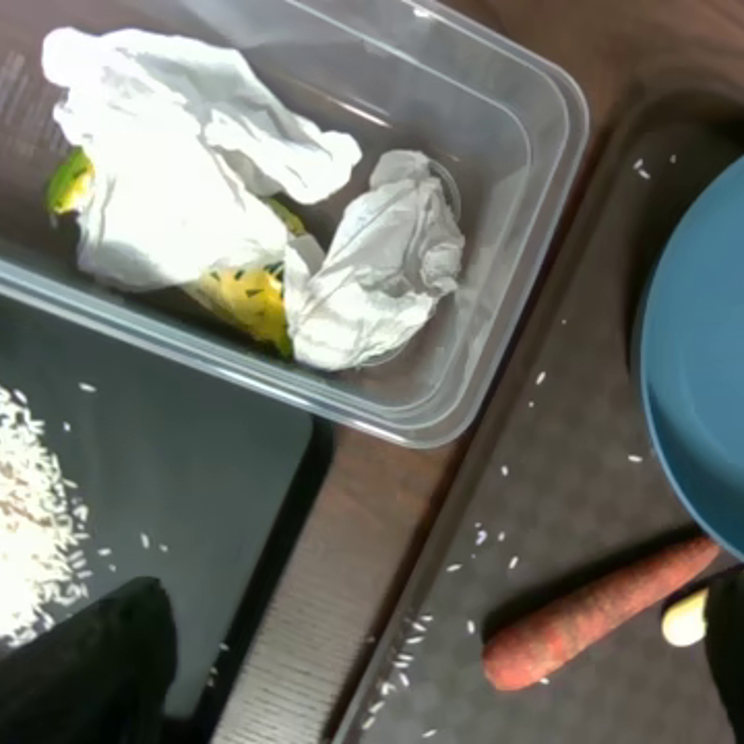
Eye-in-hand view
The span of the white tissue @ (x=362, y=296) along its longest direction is 8.7 cm.
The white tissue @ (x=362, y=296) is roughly 4.9 cm across.
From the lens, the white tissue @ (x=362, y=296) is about 26.0 cm away.
